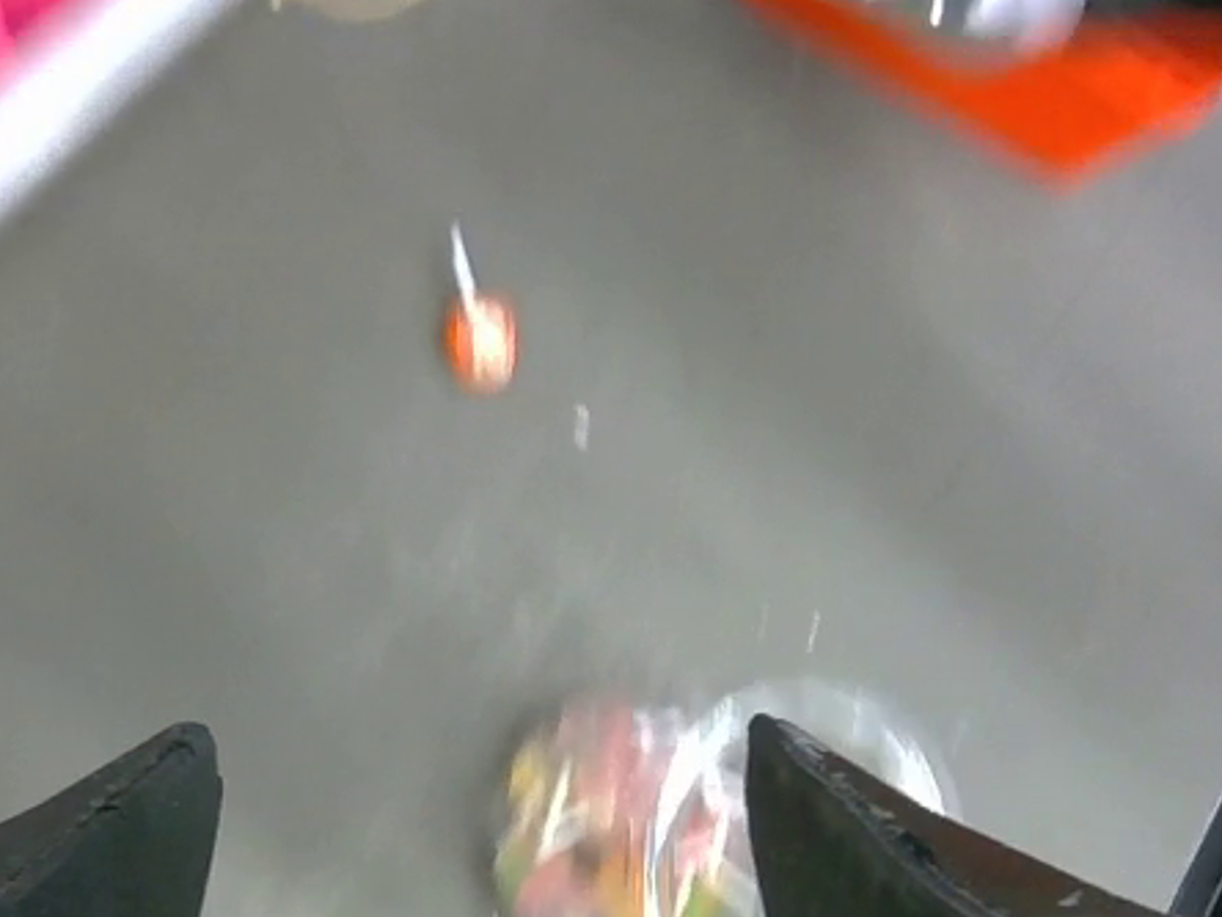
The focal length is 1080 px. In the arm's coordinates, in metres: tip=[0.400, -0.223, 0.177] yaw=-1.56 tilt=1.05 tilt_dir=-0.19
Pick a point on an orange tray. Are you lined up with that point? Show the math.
Orange tray: at (1127, 86)
Going straight down, the gripper lands at: (289, 760)
Gap right in the image ≈ 0.284 m
Gap up in the image ≈ 0.238 m
Image right, in the arm's axes = (cos(yaw), sin(yaw)) = (cos(-1.56), sin(-1.56)) = (0.011, -1.000)
Image up, in the arm's axes = (-sin(yaw), cos(yaw)) = (1.000, 0.011)
Move = gap right × image right + gap up × image up = 0.284 × (0.011, -1.000) + 0.238 × (1.000, 0.011) = (0.241, -0.281) m
New position = tip + move = (0.400, -0.223) + (0.241, -0.281) = (0.641, -0.504) m
Length of the move = √(0.241² + (-0.281)²) = 0.370 m
Lined up (within 0.02 m)? 0.370 ≥ 0.02, so no
